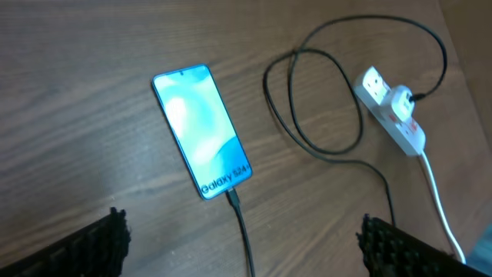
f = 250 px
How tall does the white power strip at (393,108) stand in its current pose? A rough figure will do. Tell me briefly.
As it sits, the white power strip at (393,108) is 6 centimeters tall.
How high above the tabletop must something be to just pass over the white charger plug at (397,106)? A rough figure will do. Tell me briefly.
The top of the white charger plug at (397,106) is 6 centimeters above the tabletop.
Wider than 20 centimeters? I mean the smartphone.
no
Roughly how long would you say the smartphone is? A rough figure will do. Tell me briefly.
In real life, the smartphone is about 16 centimeters long.
